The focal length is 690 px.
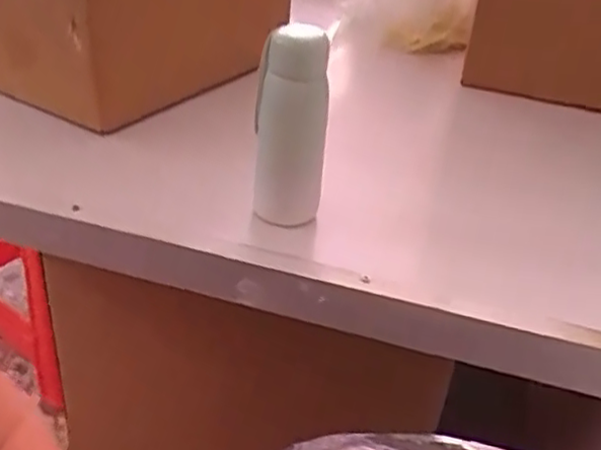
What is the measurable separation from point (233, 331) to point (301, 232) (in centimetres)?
14.5

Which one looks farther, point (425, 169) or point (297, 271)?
point (425, 169)

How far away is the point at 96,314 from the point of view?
82.7 cm

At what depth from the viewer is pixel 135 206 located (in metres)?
0.792

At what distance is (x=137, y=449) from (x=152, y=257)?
1.135 ft

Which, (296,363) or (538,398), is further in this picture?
(296,363)

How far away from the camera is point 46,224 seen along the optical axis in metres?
0.650

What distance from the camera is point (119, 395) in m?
0.849

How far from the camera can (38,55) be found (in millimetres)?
758

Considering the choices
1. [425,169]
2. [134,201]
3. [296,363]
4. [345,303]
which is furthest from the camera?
[425,169]

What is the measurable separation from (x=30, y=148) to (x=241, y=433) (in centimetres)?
45.0

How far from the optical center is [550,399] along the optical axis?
0.595 m

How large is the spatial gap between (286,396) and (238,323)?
0.318ft

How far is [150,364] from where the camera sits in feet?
2.672

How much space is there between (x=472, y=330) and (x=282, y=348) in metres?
0.199

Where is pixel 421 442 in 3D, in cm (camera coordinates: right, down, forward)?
(6.9, 12.4, 39.3)

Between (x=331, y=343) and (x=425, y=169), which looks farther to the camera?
(x=425, y=169)

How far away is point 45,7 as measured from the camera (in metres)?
0.729

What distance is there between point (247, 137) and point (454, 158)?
456 millimetres

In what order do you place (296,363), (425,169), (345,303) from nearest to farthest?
1. (345,303)
2. (296,363)
3. (425,169)

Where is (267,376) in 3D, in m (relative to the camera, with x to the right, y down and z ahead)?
(-0.036, 0.161, 0.726)

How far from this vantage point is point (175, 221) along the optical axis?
29.59 inches

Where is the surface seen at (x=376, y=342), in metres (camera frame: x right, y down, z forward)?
(0.068, 0.105, 0.617)
